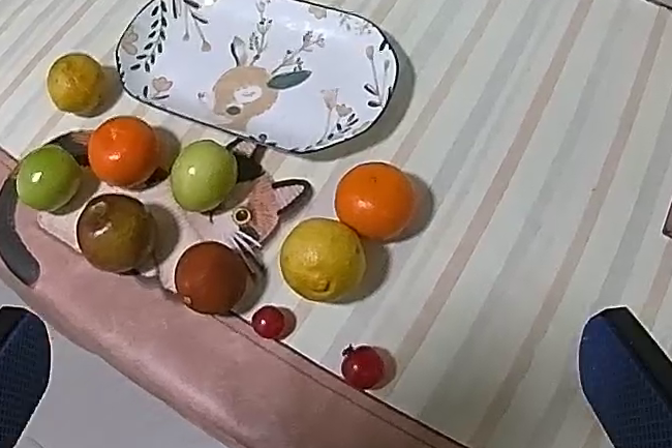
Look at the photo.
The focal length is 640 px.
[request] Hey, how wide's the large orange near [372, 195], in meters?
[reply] 0.063 meters
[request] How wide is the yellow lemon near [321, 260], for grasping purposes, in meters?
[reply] Something like 0.062 meters.
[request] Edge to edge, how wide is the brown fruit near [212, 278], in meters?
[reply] It's about 0.054 meters across.
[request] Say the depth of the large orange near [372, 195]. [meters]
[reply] The camera is 0.482 meters from the large orange near [372, 195].
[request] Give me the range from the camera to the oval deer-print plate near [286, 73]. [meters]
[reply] Somewhere near 0.600 meters.
